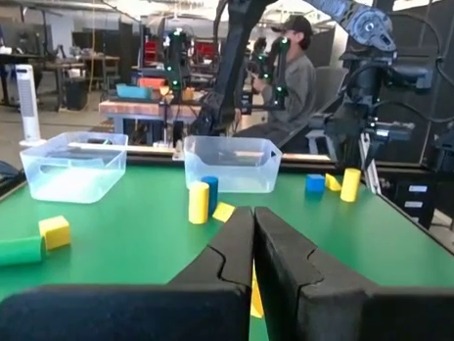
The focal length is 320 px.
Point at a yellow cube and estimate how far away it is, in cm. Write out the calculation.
Position in the image: (53, 226)
Opposite edges: (51, 217), (59, 246)
Size in pixels = √((59 − 51)² + (246 − 217)²) = 30 px
Actual size ≈ 4.1 cm
Distance from the camera = focal length × actual size / size in pixels = 320 × 4.1 / 30 = 43.7 cm
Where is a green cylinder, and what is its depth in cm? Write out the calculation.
Position in the image: (12, 252)
Opposite edges: (11, 241), (14, 264)
Size in pixels = √((14 − 11)² + (264 − 241)²) = 23 px
Actual size ≈ 2.8 cm
Distance from the camera = focal length × actual size / size in pixels = 320 × 2.8 / 23 = 39.0 cm
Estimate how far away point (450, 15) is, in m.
2.187
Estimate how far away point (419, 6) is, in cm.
250.4
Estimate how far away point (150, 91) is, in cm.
186.8
